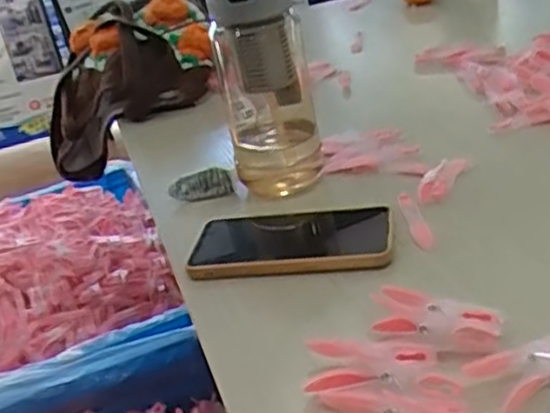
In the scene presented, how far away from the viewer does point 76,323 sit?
44.52 inches

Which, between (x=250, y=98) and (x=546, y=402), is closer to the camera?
(x=546, y=402)

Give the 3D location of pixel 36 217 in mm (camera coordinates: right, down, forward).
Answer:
(-470, 21, 1408)

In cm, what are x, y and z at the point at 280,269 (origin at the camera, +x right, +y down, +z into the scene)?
(0.4, 4.6, 50.9)

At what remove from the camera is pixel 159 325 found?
1.04 m

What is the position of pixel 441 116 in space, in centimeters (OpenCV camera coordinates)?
(20.5, -11.1, 83.7)

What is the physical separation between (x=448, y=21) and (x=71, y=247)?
757mm

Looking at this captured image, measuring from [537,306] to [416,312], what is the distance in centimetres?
14.8

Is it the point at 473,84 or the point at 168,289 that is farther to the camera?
the point at 168,289

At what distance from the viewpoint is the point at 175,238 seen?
1.956 ft

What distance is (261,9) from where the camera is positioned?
539 millimetres

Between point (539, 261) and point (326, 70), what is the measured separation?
44.9cm

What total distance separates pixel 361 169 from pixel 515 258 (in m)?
0.17

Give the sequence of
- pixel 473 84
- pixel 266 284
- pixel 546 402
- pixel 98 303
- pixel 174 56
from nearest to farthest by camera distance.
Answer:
1. pixel 546 402
2. pixel 266 284
3. pixel 473 84
4. pixel 174 56
5. pixel 98 303

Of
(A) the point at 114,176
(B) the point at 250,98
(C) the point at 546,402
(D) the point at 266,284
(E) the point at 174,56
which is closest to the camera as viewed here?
(C) the point at 546,402

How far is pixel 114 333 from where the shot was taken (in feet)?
3.39

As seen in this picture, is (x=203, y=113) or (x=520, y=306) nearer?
(x=520, y=306)

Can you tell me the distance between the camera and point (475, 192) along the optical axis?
559 mm

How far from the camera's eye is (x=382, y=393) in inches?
14.58

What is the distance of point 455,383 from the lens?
14.77 inches

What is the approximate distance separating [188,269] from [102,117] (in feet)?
1.37

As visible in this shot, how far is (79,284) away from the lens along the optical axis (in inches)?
46.22

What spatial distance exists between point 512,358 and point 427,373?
0.156 ft
